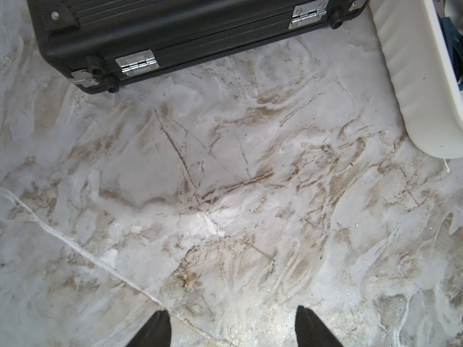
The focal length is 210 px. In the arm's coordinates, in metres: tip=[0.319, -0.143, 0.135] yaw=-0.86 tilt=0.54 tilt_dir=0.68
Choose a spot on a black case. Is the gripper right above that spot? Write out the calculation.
Black case: pixel (111, 43)
Going straight down, the gripper lands at: (232, 258)
Gap right in the picture ≈ -0.095 m
Gap up in the picture ≈ 0.169 m
Picture right, in the arm's axes = (cos(yaw), sin(yaw)) = (cos(-0.86), sin(-0.86)) = (0.652, -0.758)
Picture up, in the arm's axes = (-sin(yaw), cos(yaw)) = (0.758, 0.652)
Move = gap right * picture right + gap up * picture up = -0.095 * (0.652, -0.758) + 0.169 * (0.758, 0.652) = (0.066, 0.182) m
Target = tip + move = (0.319, -0.143) + (0.066, 0.182) = (0.385, 0.039) m
Distance to move = sqrt(0.066^2 + 0.182^2) = 0.194 m
Lined up (within 0.02 m)? 0.194 >= 0.02, so no
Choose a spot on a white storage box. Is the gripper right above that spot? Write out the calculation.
White storage box: pixel (457, 124)
Going straight down, the gripper lands at: (232, 258)
Gap right in the picture ≈ 0.168 m
Gap up in the picture ≈ 0.105 m
Picture right, in the arm's axes = (cos(yaw), sin(yaw)) = (cos(-0.86), sin(-0.86)) = (0.652, -0.758)
Picture up, in the arm's axes = (-sin(yaw), cos(yaw)) = (0.758, 0.652)
Move = gap right * picture right + gap up * picture up = 0.168 * (0.652, -0.758) + 0.105 * (0.758, 0.652) = (0.189, -0.059) m
Target = tip + move = (0.319, -0.143) + (0.189, -0.059) = (0.508, -0.202) m
Distance to move = sqrt(0.189^2 + (-0.059)^2) = 0.198 m
Lined up (within 0.02 m)? 0.198 >= 0.02, so no
